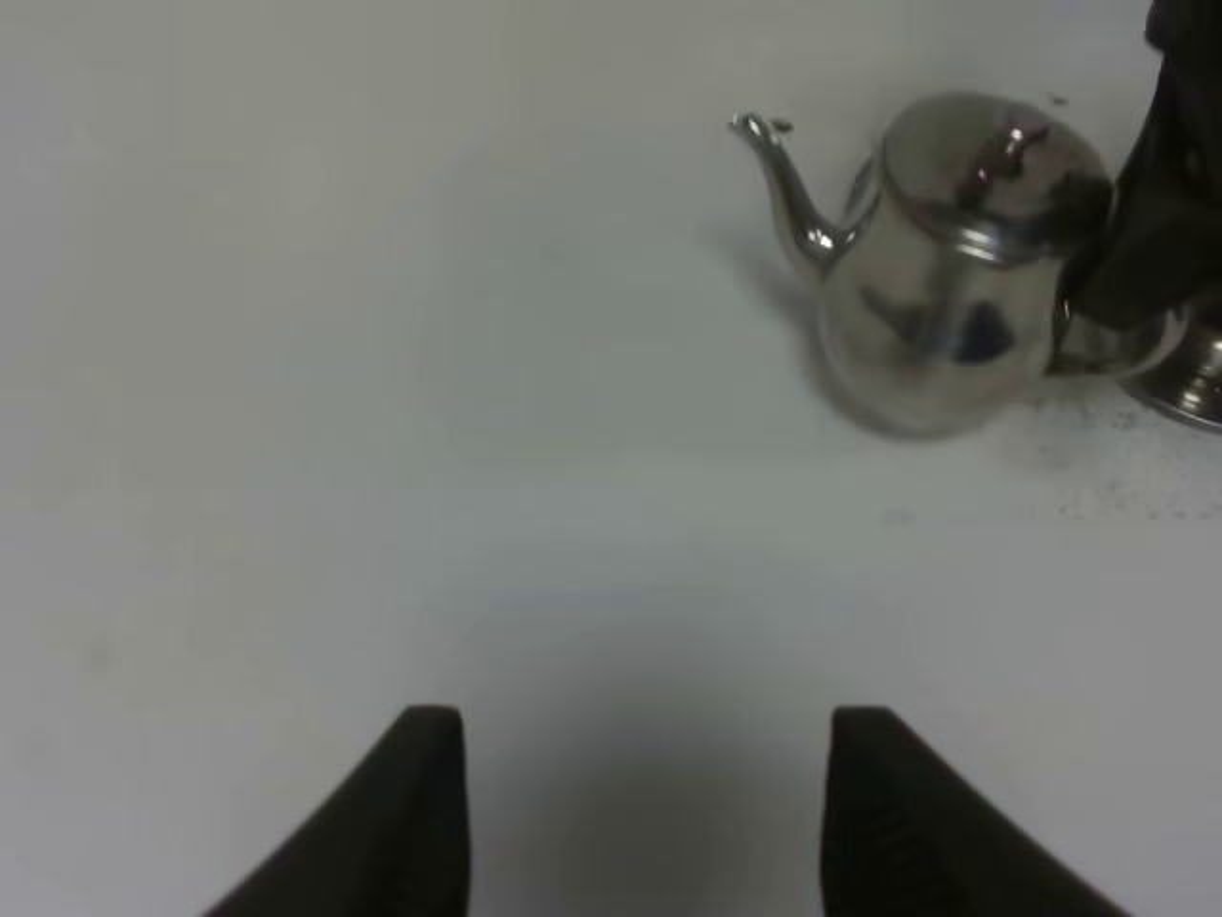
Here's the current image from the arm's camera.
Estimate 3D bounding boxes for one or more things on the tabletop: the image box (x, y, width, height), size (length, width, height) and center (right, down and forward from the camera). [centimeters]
- silver metal object: [731, 94, 453, 342], [16.7, 6.5, 11.3], [11.3, -6.3, 41.8] cm

